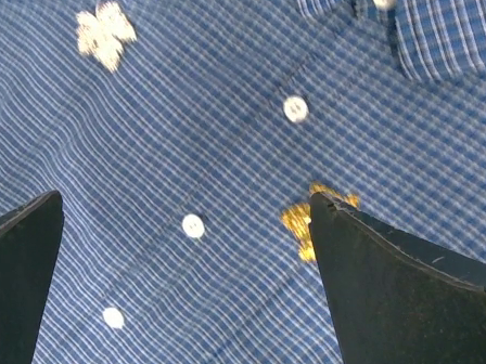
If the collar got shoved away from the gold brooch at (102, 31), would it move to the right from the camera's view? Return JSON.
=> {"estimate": "yes"}
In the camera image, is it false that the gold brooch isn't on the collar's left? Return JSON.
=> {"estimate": "yes"}
